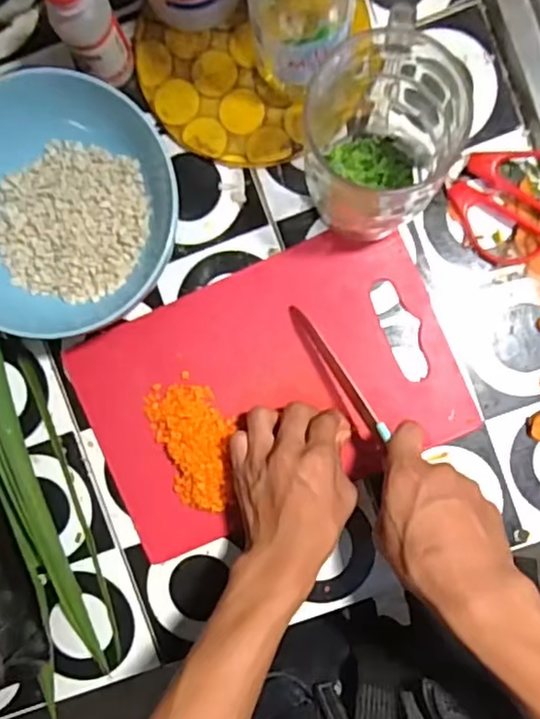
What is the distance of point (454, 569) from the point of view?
1.146 ft

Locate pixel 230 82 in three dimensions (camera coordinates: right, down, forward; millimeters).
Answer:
(-29, -204, 488)

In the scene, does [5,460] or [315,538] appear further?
[5,460]

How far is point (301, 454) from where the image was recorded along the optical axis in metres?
0.409

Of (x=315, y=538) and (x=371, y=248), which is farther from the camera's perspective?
(x=371, y=248)

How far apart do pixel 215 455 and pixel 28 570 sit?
0.559ft

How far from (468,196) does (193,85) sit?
221mm

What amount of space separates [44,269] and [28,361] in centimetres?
7.7

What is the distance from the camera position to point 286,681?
416 millimetres

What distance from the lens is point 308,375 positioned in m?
0.476

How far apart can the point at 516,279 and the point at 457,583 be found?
242mm

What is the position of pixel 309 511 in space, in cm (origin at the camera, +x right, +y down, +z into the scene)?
(2.6, 10.0, 40.5)

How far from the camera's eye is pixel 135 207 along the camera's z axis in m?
0.467

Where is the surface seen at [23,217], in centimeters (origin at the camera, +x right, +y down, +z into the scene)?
(-18.1, -10.3, 46.9)

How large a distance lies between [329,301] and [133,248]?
5.92 inches

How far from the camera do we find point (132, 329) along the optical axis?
0.491 meters

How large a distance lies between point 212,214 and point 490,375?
245mm

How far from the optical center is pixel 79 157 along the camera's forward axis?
0.472 m

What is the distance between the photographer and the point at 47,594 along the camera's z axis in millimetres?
480

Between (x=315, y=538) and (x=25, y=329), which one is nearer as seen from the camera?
(x=315, y=538)

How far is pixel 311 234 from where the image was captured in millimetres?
491
